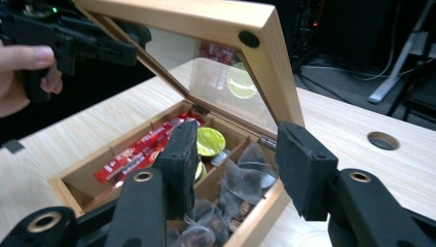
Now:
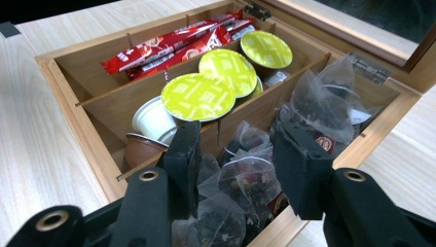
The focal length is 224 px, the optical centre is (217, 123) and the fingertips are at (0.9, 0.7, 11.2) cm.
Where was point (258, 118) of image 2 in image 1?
[207, 192]
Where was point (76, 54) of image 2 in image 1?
[76, 171]
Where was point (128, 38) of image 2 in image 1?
[110, 151]
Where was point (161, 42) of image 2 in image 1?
[134, 151]
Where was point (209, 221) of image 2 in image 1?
out of view
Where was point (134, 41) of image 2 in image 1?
[115, 151]
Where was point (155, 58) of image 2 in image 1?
[131, 163]
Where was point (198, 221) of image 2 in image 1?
out of view
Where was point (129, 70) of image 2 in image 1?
[113, 177]
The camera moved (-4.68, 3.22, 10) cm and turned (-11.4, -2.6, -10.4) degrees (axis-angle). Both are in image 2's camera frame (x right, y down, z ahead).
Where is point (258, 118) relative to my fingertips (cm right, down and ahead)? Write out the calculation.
Same point in image 1: (207, 192)
Lens distortion: small
Corrected for the turn = (207, 192) rotated by (11.4, 2.6, 10.4) degrees = (209, 144)
Disparity in x = 209 - 258 = -49 px
Pixels from centre = 209 - 217 = -8 px
Depth = (focal length × move right - pixels from centre × move ahead) / disparity = (224 × (-4.68) - (-8) × 10) / (-49) = (-1048.32 - (-80)) / (-49) = -968.32 / (-49) = 19.8 cm
Right of the camera = (x - centre x) × depth / focal length = (258 - 217) × 19.8 / 224 = 3.6 cm
Down from the camera = (y - centre y) × depth / focal length = (118 - 123) × 19.8 / 224 = -0.4 cm
From the fingertips = (right, down, depth) - fingertips = (3.6, -0.4, 19.8) - (0.9, 0.7, 11.2) = (2.7, -1.1, 8.6) cm
Between the fingers? no
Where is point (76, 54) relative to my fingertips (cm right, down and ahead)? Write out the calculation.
Same point in image 1: (76, 171)
Lens distortion: small
Corrected for the turn = (76, 171) rotated by (11.4, 2.6, 10.4) degrees = (89, 101)
Disparity in y = 101 - 54 = 47 px
Pixels from centre = 101 - 123 = -22 px
Depth = (focal length × move down - pixels from centre × move ahead) / disparity = (224 × 3.22 - (-22) × 10) / 47 = (721.28 - (-220)) / 47 = 941.28 / 47 = 20.0 cm
Right of the camera = (x - centre x) × depth / focal length = (76 - 217) × 20.0 / 224 = -12.6 cm
Down from the camera = (y - centre y) × depth / focal length = (54 - 123) × 20.0 / 224 = -6.2 cm
From the fingertips = (right, down, depth) - fingertips = (-12.6, -6.2, 20.0) - (0.9, 0.7, 11.2) = (-13.5, -6.9, 8.8) cm
Between the fingers? no
